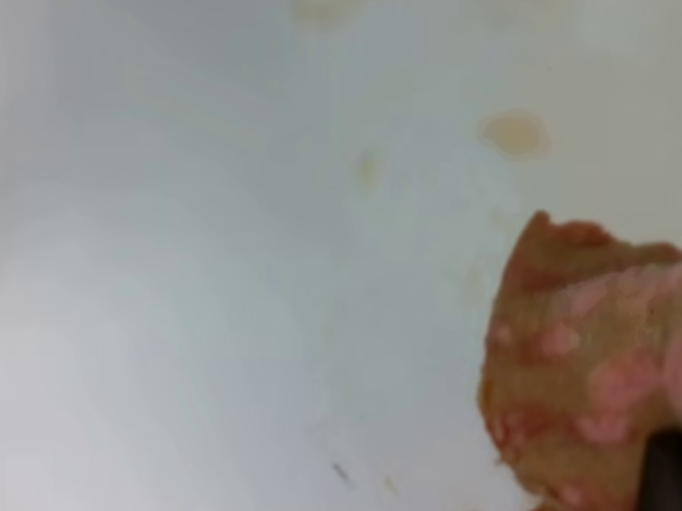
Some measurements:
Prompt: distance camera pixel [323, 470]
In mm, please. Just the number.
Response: 213

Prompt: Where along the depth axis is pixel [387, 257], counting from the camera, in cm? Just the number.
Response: 21.4

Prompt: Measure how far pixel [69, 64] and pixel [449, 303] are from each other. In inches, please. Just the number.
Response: 4.9

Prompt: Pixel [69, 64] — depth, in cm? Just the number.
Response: 25.2

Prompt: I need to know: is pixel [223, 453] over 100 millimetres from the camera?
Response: yes

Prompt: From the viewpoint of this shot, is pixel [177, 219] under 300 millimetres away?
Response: yes

